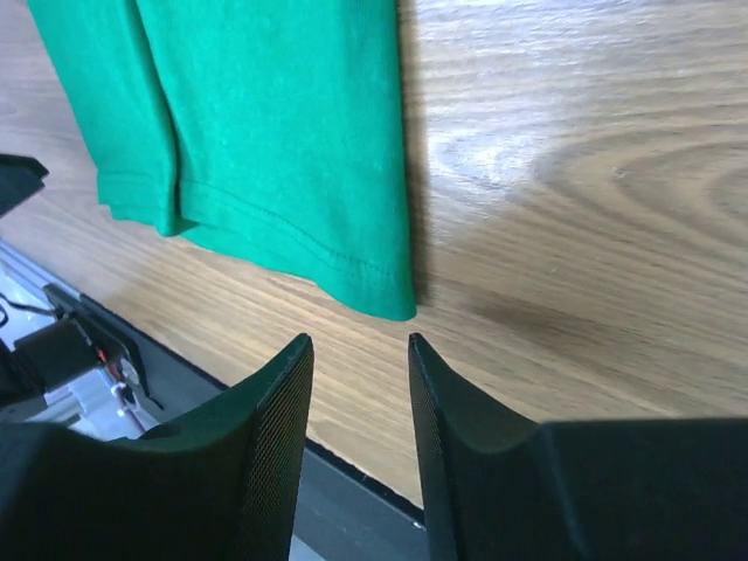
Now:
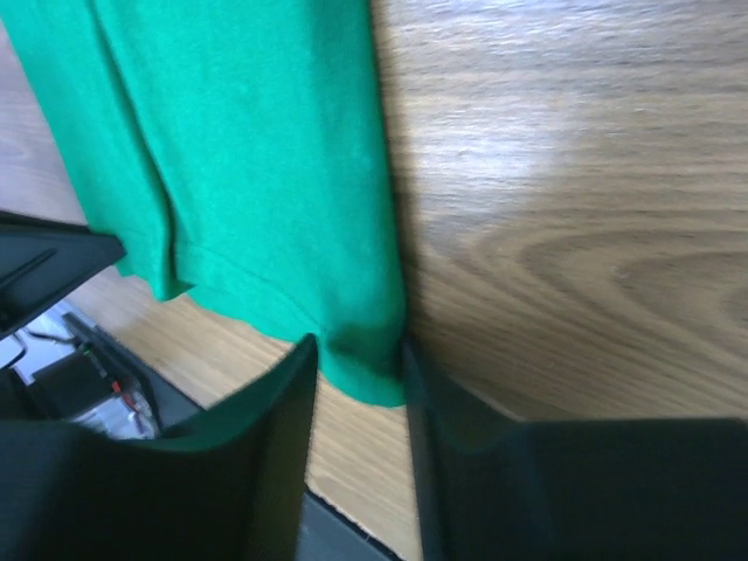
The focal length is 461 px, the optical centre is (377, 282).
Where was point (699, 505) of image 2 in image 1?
on the gripper
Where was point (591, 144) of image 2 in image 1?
[599, 56]
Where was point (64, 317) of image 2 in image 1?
[45, 288]
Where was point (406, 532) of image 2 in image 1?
[404, 466]
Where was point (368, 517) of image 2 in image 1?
[366, 456]
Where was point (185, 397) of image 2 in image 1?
[178, 359]
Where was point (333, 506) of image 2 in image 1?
[330, 451]
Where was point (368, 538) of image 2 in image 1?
[365, 478]
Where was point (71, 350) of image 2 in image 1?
[54, 320]
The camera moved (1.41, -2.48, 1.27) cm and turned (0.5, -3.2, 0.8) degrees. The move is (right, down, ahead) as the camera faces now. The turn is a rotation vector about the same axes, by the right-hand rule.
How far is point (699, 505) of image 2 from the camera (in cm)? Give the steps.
Match in image 1: it moves with the camera, so can't triangulate
Depth ≈ 3.0 cm
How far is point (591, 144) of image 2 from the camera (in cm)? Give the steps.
Match in image 1: (599, 56)
Lens distortion: small
Without the rotation = (599, 56) rotated by (-0.5, 3.2, -0.8) degrees = (627, 51)
Parallax in y = 51 - 144 = -93 px
Pixels from centre = 51 - 282 = -231 px
Depth = (focal length * move down - pixels from centre * move ahead) / parallax = (461 * (-2.48) - (-231) * 1.27) / (-93) = (-1143.28 - (-293.37)) / (-93) = -849.91 / (-93) = 9.1 cm
